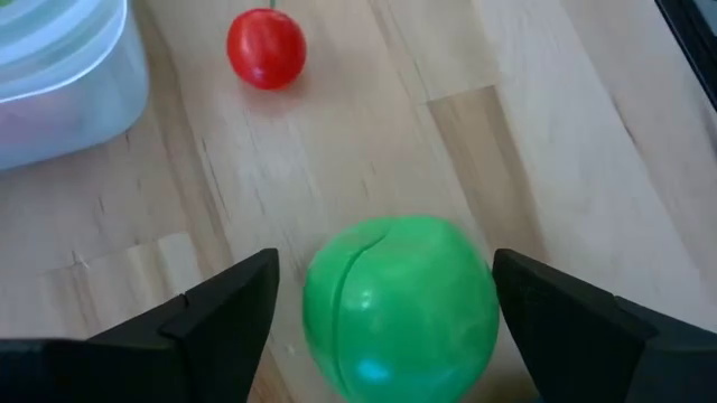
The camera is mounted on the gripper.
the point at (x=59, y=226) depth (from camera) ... 10.8 centimetres
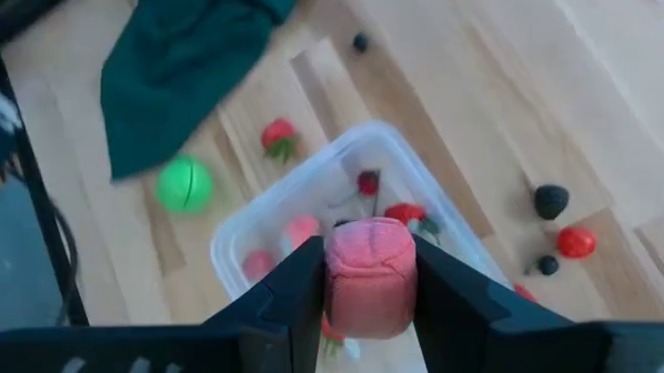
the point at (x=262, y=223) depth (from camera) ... 33.6 centimetres
